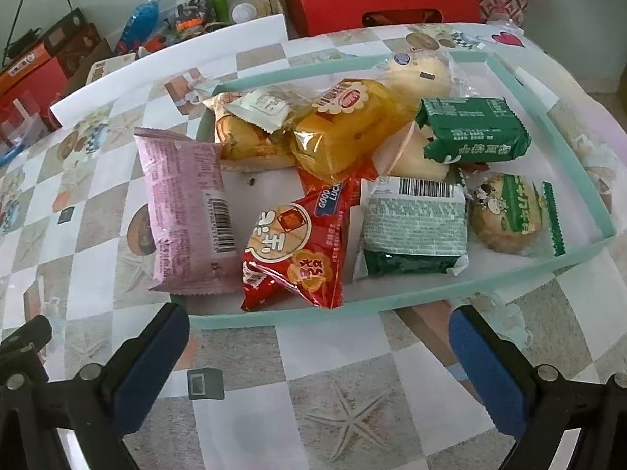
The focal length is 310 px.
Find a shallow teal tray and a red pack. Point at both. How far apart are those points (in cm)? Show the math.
Shallow teal tray: at (266, 317), depth ≈ 16.3 cm
Red pack: at (298, 244), depth ≈ 14.6 cm
Gap across the image ≈ 4.6 cm
Depth gap = 16.3 − 14.6 = 1.7 cm
Distance = √(gap across the image² + depth gap²) = √(4.6² + 1.7²) = 4.9 cm
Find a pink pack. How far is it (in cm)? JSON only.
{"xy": [190, 223], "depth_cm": 16.0}
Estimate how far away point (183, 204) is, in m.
0.162
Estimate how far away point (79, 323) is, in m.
0.188
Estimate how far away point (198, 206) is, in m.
0.167
